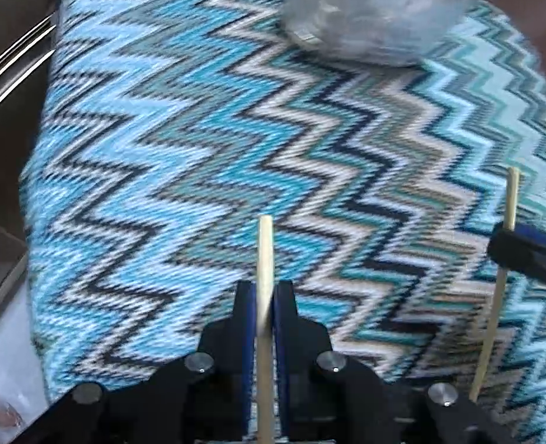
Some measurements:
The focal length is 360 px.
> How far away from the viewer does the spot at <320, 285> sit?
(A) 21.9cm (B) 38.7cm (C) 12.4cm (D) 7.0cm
A
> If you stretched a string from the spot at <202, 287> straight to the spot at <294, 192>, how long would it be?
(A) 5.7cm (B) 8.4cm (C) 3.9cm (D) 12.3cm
B
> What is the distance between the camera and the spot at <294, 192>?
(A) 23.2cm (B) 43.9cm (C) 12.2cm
A
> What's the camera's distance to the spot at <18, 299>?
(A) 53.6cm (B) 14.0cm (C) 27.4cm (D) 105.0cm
A
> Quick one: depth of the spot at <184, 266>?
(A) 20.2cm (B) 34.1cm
A
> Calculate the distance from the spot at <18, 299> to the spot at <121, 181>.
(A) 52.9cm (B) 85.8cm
A
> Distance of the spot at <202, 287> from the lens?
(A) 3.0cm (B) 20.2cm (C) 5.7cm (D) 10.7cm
B
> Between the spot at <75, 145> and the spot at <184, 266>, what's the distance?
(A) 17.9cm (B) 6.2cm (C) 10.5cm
C
